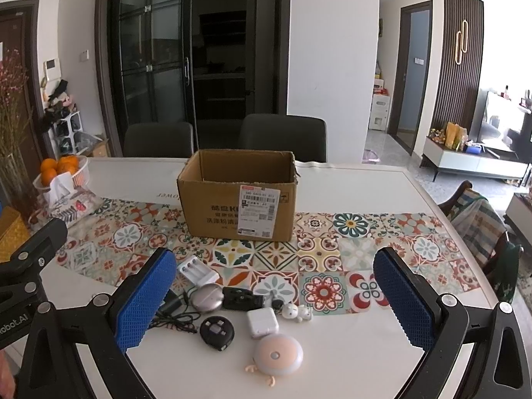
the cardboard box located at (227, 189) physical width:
23.6 centimeters
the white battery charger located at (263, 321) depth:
32.5 centimeters
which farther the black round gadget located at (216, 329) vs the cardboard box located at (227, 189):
the cardboard box
